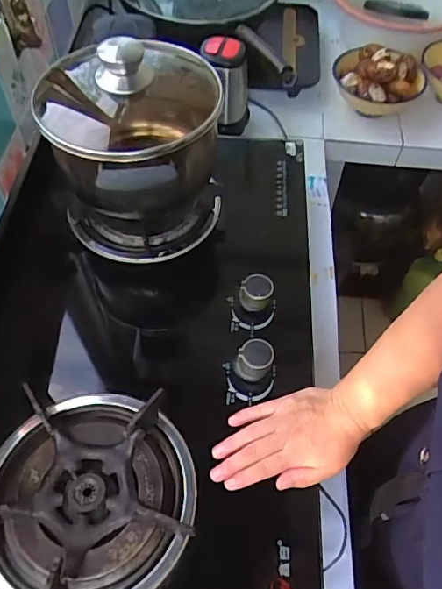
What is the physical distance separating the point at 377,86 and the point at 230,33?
0.928 ft

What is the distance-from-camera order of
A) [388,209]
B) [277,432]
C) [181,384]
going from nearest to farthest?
[277,432] → [388,209] → [181,384]

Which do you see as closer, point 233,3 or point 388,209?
point 233,3

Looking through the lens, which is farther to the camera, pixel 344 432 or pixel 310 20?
pixel 310 20

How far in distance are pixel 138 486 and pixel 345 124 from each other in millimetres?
767

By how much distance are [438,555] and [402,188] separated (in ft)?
3.910

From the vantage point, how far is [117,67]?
523mm

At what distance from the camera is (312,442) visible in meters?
0.507

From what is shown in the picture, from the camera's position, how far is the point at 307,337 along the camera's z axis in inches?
84.03

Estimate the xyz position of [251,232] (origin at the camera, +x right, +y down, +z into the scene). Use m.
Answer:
(0.116, -0.234, 1.894)

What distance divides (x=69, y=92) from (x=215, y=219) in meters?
0.246

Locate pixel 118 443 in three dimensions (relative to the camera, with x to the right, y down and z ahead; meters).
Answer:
(-0.104, 0.153, 0.513)

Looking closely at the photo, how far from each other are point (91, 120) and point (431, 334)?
0.444 meters

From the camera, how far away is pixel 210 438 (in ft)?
5.188

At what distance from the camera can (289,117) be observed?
3.212 ft

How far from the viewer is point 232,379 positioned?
57.9cm

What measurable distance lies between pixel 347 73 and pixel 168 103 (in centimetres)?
48.9

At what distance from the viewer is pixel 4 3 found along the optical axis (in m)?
0.637

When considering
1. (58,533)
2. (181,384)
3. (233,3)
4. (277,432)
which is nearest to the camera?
(58,533)

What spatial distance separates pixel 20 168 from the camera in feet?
2.364

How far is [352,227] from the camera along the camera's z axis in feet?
4.679

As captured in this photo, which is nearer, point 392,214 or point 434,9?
point 434,9

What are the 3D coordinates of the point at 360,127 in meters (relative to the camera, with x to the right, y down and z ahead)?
(0.271, -0.323, 0.961)
